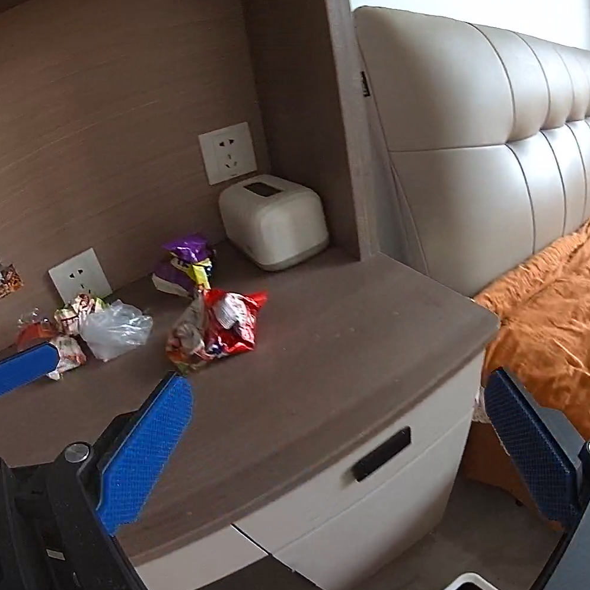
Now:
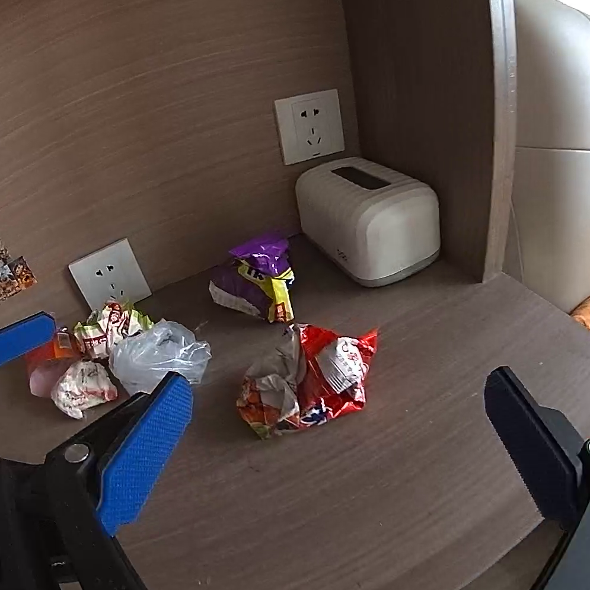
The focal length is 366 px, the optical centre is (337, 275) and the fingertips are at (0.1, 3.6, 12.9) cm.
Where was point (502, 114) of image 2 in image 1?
[350, 122]
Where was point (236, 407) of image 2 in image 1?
[165, 352]
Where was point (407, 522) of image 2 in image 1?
[277, 421]
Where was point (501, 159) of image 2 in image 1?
[356, 159]
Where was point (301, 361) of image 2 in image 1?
[205, 312]
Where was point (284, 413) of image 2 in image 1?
[194, 348]
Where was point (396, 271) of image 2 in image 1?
[290, 257]
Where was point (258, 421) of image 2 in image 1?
[180, 360]
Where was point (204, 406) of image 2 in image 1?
[146, 356]
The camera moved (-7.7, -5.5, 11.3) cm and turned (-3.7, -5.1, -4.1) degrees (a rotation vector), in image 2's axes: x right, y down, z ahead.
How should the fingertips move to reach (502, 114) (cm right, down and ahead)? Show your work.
Match in image 1: (350, 122)
Lens distortion: too large to triangulate
Estimated depth ≈ 27.1 cm
Right of the camera ≈ 14.3 cm
Down from the camera ≈ -13.9 cm
From the fingertips = (right, down, depth) − fingertips = (14.3, -13.9, 27.1) − (0.1, 3.6, 12.9) = (14.2, -17.5, 14.2) cm
Between the fingers? no
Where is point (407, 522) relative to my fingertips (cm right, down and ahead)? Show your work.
Match in image 1: (277, 421)
Lens distortion: too large to triangulate
Estimated depth ≈ 18.8 cm
Right of the camera ≈ 4.4 cm
Down from the camera ≈ 15.6 cm
From the fingertips = (right, down, depth) − fingertips = (4.4, 15.6, 18.8) − (0.1, 3.6, 12.9) = (4.3, 12.0, 5.9) cm
Between the fingers? no
